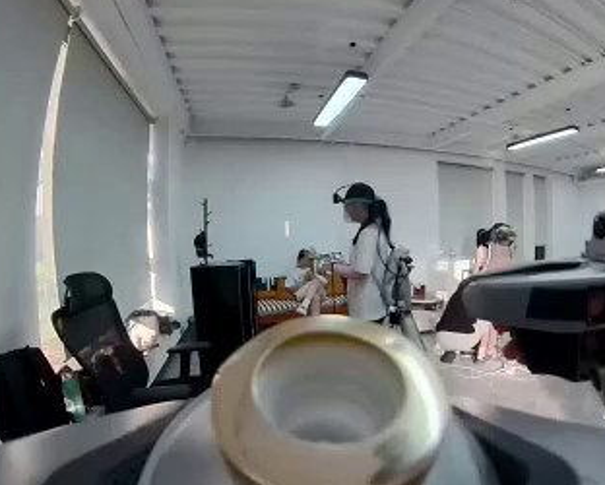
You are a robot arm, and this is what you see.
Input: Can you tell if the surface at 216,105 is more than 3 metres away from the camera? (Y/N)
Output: Y.
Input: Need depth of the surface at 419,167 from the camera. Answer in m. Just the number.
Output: 4.89
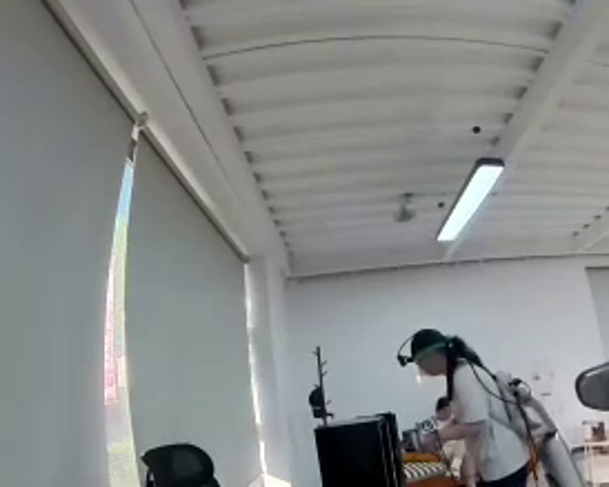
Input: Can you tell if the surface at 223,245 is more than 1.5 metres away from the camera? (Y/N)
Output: Y.
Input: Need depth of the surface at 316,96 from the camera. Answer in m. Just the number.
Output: 2.21
